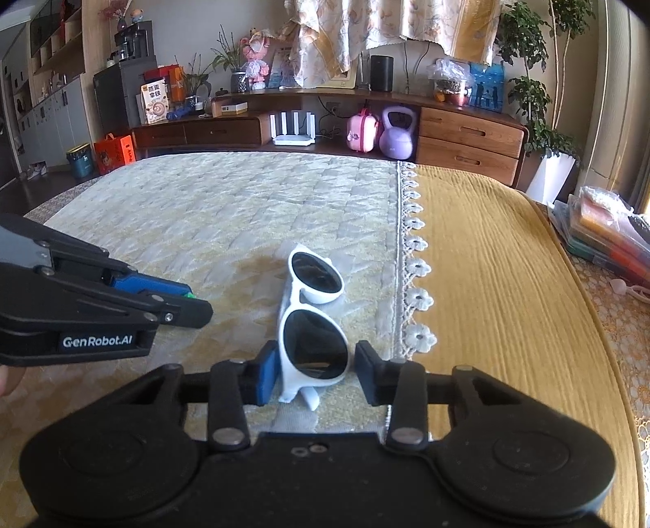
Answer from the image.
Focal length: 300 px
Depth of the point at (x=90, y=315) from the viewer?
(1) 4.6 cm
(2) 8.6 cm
(2) 8.6 cm

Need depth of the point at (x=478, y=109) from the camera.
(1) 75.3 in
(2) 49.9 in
(2) 49.9 in

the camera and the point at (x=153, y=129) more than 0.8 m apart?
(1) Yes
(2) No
(1) Yes

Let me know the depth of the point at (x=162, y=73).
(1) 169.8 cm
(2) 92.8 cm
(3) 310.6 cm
(1) 169.8 cm

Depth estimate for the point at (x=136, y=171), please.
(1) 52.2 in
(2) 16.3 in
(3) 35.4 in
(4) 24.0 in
(2) 16.3 in

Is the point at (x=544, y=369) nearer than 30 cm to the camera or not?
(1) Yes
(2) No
(1) Yes

